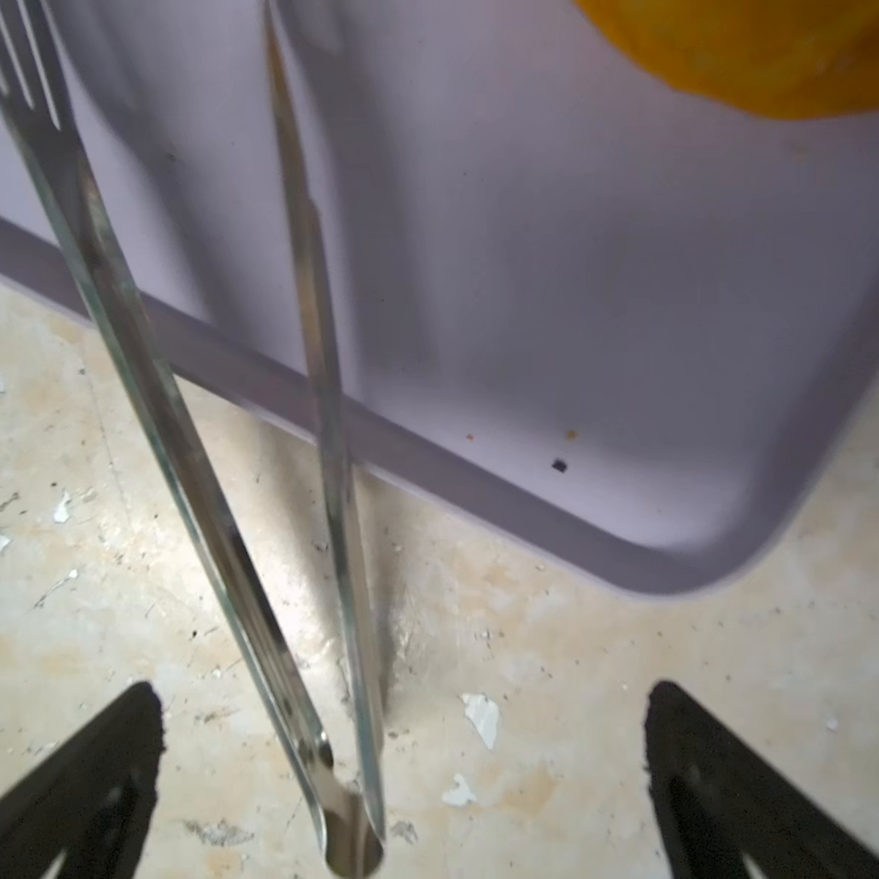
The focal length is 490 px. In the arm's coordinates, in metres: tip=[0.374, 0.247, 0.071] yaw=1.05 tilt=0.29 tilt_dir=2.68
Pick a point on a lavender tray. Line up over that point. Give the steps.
Lavender tray: at (656, 305)
Spot straight below the gripper: (411, 571)
Offset right in the image ≈ 0.066 m
Offset up in the image ≈ 0.075 m
Image right, in the arm's axes = (cos(yaw), sin(yaw)) = (cos(1.05), sin(1.05)) = (0.498, 0.867)
Image up, in the arm's axes = (-sin(yaw), cos(yaw)) = (-0.867, 0.498)
Move = offset right × image right + offset up × image up = 0.066 × (0.498, 0.867) + 0.075 × (-0.867, 0.498) = (-0.032, 0.095) m
Target = tip + move = (0.374, 0.247) + (-0.032, 0.095) = (0.342, 0.342) m
Length of the move = √((-0.032)² + 0.095²) = 0.100 m
Lined up before the move (within 0.02 m)? 0.100 ≥ 0.02, so no
